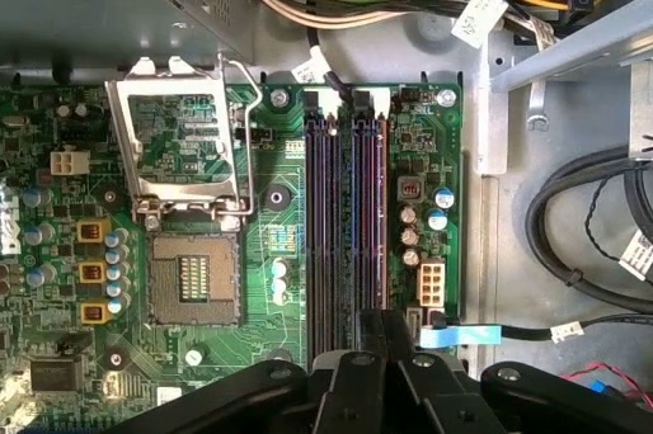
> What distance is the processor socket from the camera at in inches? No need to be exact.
9 inches
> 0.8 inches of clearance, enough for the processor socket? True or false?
False
